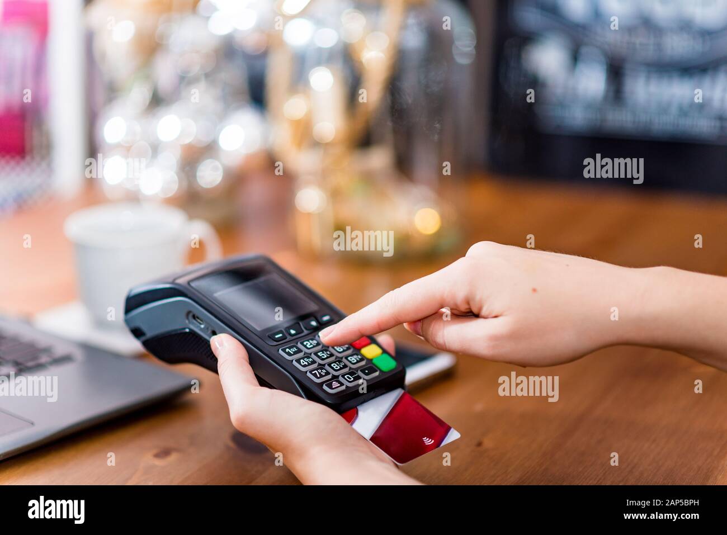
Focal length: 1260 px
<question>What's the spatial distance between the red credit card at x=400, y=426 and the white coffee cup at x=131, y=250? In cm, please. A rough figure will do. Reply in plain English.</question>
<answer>The vector from the red credit card at x=400, y=426 to the white coffee cup at x=131, y=250 has a length of 28cm.</answer>
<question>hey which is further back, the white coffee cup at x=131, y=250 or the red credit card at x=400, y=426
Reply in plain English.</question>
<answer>Of the white coffee cup at x=131, y=250 and the red credit card at x=400, y=426, the one with the larger depth is the white coffee cup.</answer>
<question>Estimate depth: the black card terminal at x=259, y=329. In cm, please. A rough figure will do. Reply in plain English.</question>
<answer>The black card terminal at x=259, y=329 has a depth from the camera of 70cm.</answer>
